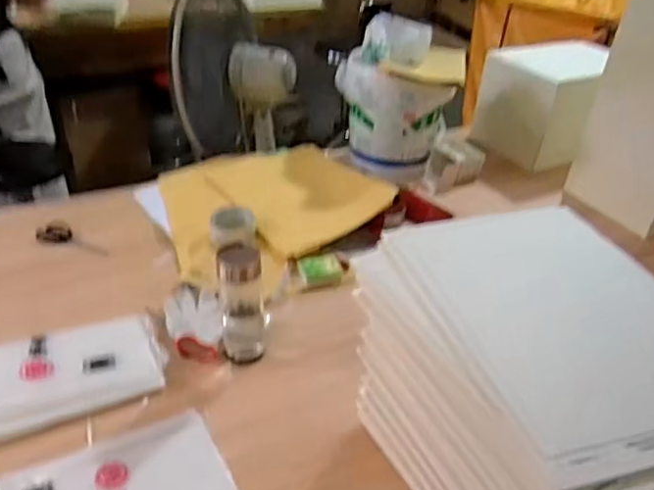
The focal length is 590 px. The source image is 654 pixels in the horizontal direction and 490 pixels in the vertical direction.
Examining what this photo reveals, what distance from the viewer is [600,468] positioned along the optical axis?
1.434 ft

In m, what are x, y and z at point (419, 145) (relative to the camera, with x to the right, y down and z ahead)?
(0.222, -0.234, 1.440)

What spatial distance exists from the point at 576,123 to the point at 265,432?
3.345ft

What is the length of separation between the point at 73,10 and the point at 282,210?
1.705 metres

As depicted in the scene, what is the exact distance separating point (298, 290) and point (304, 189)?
1.004 feet

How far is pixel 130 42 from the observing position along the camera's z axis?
8.841ft

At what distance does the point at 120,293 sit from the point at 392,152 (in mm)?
704

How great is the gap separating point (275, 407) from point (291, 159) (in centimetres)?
72.1

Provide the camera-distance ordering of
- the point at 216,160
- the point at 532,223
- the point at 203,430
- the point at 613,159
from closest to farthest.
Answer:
1. the point at 532,223
2. the point at 203,430
3. the point at 613,159
4. the point at 216,160

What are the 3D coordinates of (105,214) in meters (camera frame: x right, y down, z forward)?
(-0.476, -0.061, 1.298)

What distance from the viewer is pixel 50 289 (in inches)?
43.42

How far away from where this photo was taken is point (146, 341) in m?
0.945

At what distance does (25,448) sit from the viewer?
0.779m

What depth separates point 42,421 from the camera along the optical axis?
816 mm

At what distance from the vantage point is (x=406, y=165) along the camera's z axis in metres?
1.461

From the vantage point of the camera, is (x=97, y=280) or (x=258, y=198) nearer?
(x=97, y=280)

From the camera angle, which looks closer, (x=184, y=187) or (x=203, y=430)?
(x=203, y=430)

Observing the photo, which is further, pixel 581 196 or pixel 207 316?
pixel 581 196

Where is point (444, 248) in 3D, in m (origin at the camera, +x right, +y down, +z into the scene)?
(0.157, 0.006, 0.785)

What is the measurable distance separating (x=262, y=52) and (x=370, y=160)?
0.362 metres

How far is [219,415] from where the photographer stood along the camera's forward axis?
0.835 meters

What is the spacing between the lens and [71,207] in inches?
51.97

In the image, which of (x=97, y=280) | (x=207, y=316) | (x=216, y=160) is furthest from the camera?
(x=216, y=160)
